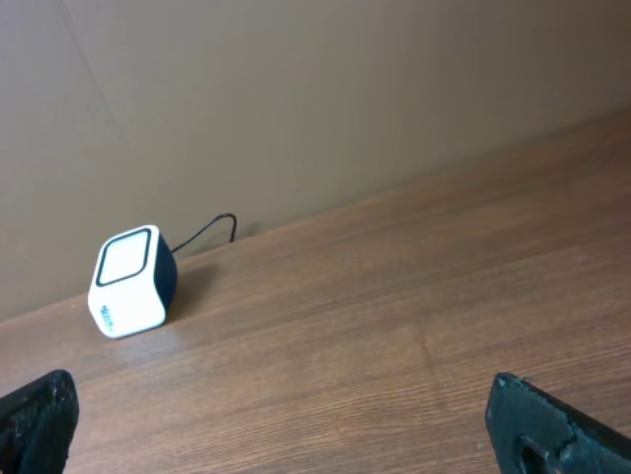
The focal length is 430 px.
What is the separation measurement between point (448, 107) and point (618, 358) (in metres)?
0.397

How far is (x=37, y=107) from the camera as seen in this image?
552mm

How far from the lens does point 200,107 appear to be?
0.569m

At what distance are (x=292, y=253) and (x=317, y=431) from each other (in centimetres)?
27.2

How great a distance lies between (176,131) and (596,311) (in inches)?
20.22

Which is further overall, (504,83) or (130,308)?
(504,83)

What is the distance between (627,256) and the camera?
1.181 feet

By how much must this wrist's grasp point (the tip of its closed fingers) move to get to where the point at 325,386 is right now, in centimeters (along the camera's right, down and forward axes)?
(1.5, 8.3, 24.4)

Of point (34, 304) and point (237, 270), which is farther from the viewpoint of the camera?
point (34, 304)

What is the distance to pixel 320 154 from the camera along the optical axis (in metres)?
0.609

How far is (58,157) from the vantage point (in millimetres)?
585

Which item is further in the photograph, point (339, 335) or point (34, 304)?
point (34, 304)

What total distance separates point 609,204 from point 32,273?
0.788 metres

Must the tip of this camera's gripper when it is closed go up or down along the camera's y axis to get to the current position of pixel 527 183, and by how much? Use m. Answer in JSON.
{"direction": "up", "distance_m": 0.096}

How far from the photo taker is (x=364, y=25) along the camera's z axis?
1.764 feet

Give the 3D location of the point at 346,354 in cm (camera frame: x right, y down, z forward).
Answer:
(2.5, 9.8, 36.0)

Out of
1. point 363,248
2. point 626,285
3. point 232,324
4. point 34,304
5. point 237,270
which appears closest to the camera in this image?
point 626,285

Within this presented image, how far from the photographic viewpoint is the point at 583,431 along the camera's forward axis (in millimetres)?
70

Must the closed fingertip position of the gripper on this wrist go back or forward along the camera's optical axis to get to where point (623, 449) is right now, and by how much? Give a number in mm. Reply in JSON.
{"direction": "back", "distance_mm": 30}

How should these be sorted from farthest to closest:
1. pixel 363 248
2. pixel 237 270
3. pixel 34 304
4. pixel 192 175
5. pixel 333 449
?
pixel 34 304 → pixel 192 175 → pixel 237 270 → pixel 363 248 → pixel 333 449

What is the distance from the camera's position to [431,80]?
57.3cm

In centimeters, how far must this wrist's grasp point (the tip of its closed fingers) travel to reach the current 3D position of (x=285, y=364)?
28.9

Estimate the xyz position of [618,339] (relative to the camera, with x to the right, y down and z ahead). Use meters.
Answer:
(0.200, 0.067, 0.296)

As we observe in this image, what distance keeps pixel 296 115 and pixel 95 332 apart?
39.3 centimetres

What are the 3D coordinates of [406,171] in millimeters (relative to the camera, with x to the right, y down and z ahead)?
(131, -94, 628)

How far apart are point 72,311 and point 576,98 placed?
0.775 metres

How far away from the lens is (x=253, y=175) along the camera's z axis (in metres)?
0.618
